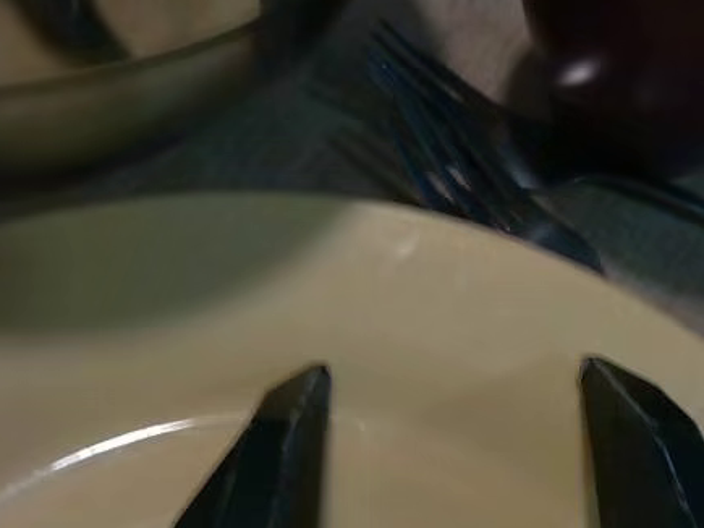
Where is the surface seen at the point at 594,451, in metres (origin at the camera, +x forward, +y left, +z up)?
(0.098, -0.038, -0.029)

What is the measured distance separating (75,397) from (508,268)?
0.237ft

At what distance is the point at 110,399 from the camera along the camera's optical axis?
0.10m

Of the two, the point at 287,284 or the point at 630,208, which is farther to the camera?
the point at 630,208

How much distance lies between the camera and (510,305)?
4.25 inches

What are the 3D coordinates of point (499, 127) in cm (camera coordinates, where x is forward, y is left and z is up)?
(15.5, -3.5, 3.2)

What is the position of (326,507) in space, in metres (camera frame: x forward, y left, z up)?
(0.096, 0.004, -0.036)

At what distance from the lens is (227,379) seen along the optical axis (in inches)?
4.08

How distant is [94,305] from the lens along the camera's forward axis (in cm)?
10.4

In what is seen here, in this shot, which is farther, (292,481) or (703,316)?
(703,316)

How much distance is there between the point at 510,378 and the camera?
0.340 ft

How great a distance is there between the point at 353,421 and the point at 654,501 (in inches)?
1.78

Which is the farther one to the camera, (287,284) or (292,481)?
(287,284)

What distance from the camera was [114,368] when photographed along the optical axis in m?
0.10

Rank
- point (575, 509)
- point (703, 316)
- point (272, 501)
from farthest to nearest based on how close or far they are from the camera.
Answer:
1. point (703, 316)
2. point (575, 509)
3. point (272, 501)

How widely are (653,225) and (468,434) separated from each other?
0.08 m

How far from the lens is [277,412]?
9.1cm

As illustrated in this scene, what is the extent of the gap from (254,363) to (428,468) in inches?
1.25

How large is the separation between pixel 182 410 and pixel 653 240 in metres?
0.11

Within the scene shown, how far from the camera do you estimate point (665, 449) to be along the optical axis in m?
0.08

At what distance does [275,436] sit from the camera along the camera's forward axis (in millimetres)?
85

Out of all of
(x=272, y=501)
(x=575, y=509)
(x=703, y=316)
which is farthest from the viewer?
(x=703, y=316)

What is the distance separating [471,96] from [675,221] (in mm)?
56
